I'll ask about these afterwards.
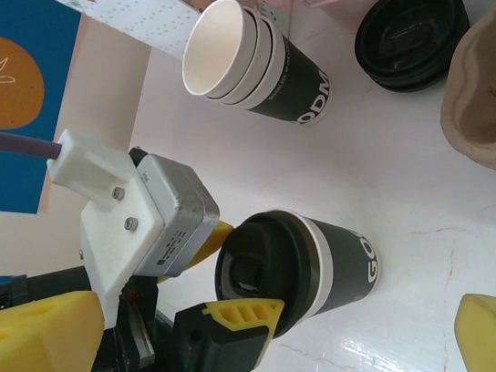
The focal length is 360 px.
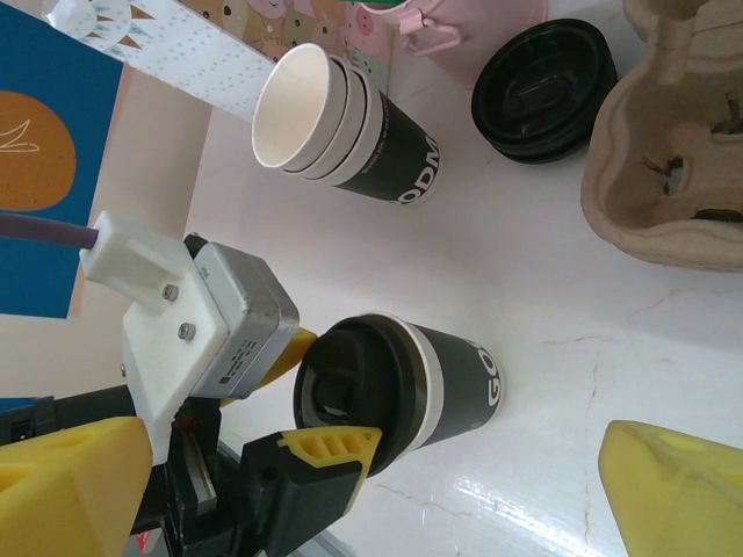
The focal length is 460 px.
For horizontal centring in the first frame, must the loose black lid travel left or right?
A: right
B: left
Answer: B
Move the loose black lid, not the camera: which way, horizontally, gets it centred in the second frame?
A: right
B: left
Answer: B
